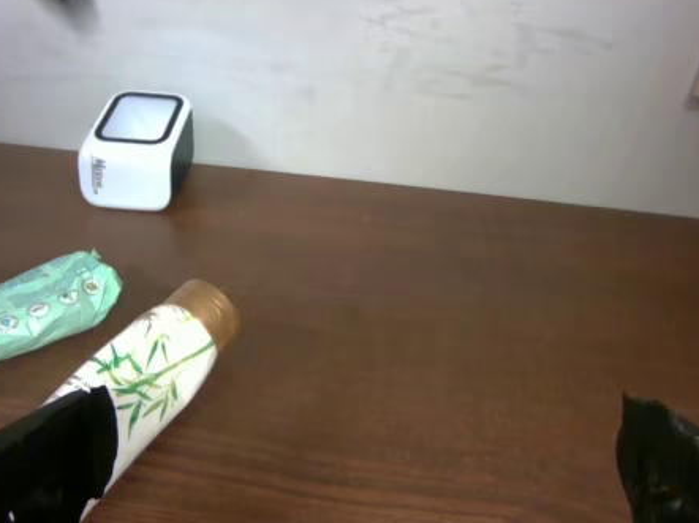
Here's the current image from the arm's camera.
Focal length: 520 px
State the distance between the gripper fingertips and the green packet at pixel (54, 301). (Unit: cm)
30.9 cm
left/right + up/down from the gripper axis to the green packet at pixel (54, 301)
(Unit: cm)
19.7 cm to the left, 10.5 cm down
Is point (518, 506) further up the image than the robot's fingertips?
no
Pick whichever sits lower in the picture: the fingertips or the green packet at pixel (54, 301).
the fingertips
